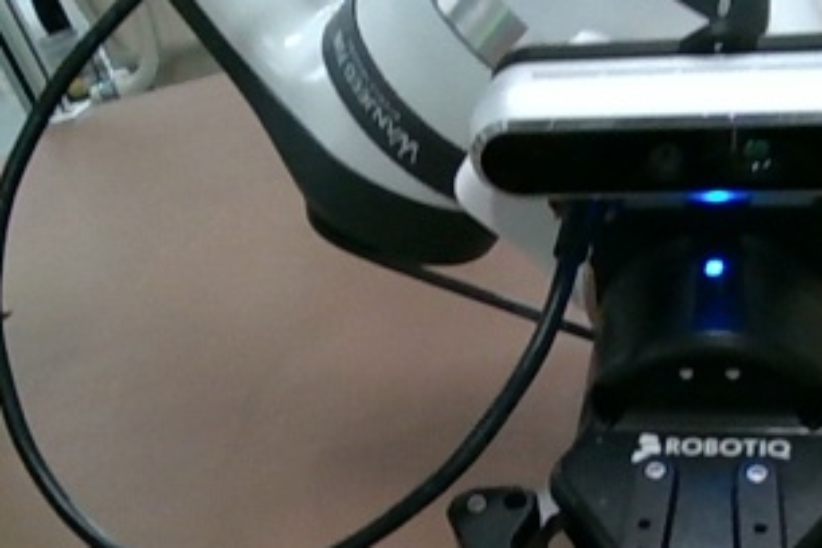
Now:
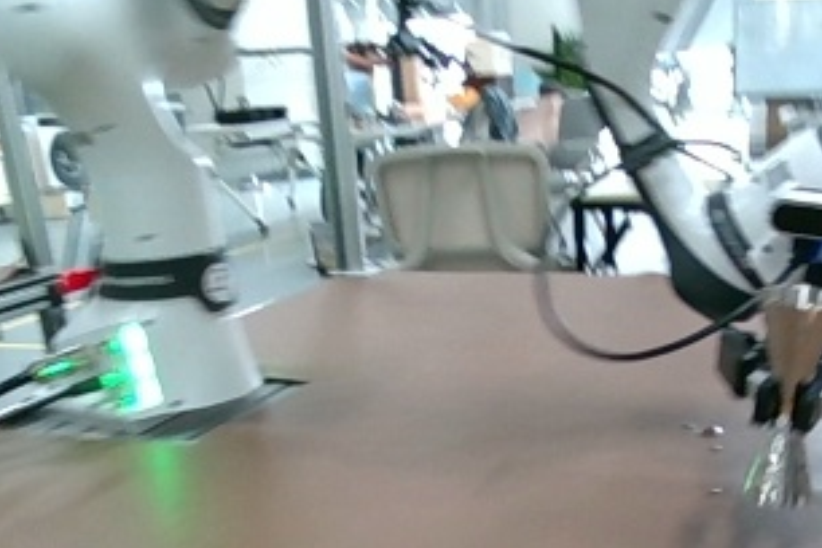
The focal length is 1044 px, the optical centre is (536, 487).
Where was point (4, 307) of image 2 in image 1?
out of view
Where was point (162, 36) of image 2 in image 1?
out of view
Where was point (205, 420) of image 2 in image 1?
out of view
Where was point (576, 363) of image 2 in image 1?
hidden
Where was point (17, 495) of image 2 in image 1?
out of view
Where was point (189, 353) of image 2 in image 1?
out of view
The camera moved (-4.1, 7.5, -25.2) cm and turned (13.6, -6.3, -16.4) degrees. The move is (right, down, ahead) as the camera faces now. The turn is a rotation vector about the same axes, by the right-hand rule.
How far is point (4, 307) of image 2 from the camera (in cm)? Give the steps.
Same point in image 1: out of view, so can't triangulate
Depth by eye: about 170.2 cm
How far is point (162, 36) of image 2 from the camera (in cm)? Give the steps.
Same point in image 1: out of view, so can't triangulate
Depth by eye: about 84.6 cm
